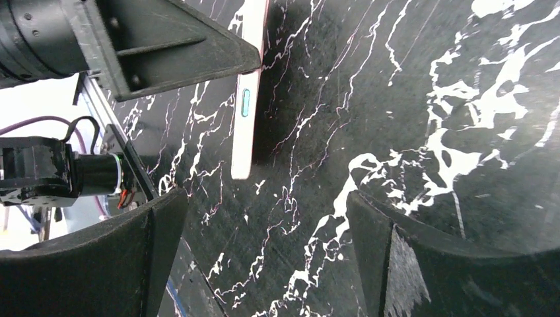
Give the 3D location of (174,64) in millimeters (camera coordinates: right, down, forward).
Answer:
(-62, -57, 166)

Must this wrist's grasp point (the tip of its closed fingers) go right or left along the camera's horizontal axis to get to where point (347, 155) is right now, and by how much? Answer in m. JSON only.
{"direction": "right", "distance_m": 0.054}

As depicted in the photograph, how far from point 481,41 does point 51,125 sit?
2.480 ft

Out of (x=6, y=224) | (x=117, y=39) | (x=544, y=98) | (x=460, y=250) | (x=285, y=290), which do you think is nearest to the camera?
(x=460, y=250)

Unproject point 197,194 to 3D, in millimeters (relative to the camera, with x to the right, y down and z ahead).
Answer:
(-91, 36, 314)

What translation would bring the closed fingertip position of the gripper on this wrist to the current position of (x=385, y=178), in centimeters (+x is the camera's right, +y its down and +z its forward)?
(7.4, -0.7, 3.0)

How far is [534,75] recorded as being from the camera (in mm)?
133

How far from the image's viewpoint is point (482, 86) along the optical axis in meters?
0.146

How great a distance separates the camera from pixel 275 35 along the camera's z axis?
0.240m

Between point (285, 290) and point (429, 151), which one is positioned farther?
point (285, 290)

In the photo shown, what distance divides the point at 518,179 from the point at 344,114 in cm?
10.2

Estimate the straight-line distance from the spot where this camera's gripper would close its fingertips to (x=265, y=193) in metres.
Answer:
0.098

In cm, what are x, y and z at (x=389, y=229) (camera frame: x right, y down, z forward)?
(3.5, 2.2, 9.2)

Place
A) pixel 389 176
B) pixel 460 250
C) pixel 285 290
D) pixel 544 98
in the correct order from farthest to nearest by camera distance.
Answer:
pixel 285 290, pixel 389 176, pixel 544 98, pixel 460 250

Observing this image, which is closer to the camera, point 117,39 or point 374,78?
point 117,39

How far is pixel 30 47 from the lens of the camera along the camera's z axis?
0.170 metres

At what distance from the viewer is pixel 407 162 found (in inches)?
6.72

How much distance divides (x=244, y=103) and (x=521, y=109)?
0.493ft

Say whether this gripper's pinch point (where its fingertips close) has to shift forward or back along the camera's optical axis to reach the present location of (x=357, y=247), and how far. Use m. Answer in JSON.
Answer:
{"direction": "back", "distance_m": 0.019}

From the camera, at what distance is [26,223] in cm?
100.5

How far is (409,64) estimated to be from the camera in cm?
17.0

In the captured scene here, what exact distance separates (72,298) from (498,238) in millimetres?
175

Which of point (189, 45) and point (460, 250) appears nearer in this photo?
point (460, 250)

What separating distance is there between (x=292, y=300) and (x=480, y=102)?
189 millimetres

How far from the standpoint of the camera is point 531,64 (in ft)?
0.438

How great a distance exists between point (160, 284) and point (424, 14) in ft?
0.641

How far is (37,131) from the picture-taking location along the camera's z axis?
60.1 centimetres
